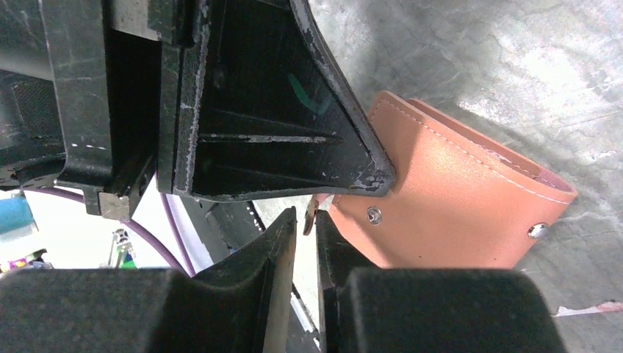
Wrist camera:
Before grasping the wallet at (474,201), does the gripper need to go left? no
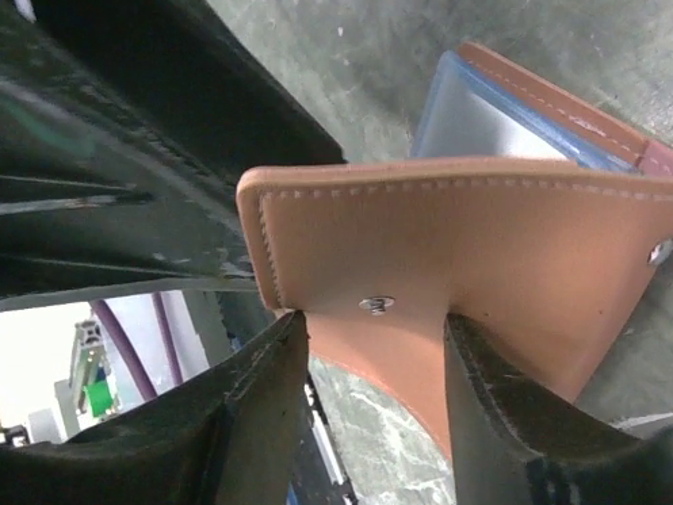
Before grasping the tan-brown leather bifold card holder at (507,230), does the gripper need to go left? no
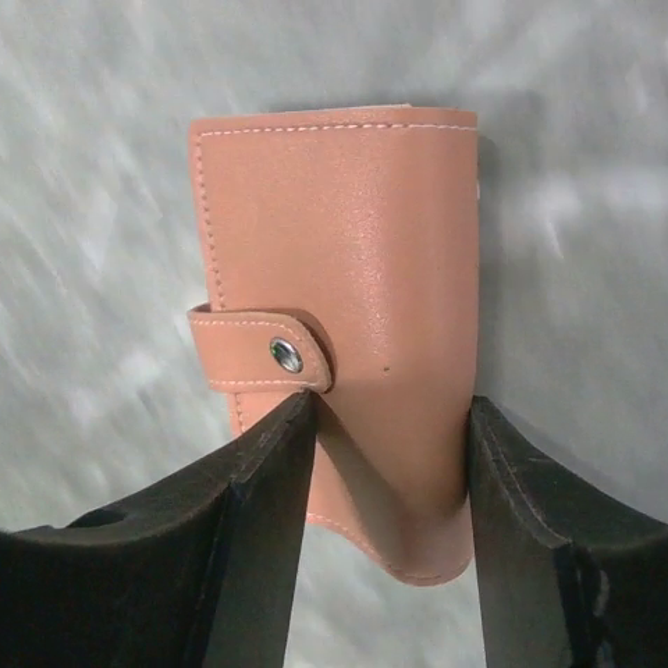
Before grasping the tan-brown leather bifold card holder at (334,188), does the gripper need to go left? yes
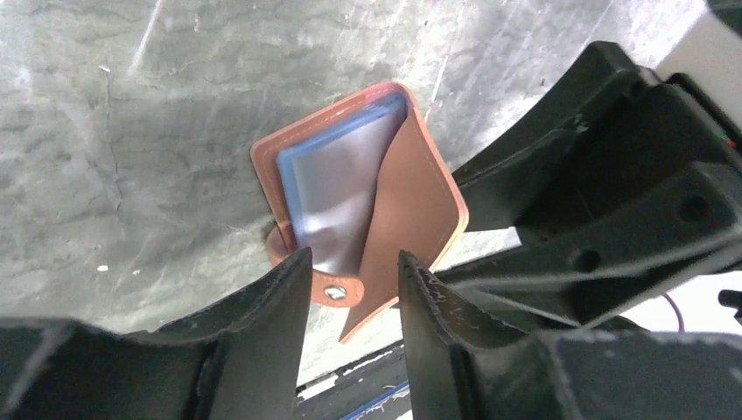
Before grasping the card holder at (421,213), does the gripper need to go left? no
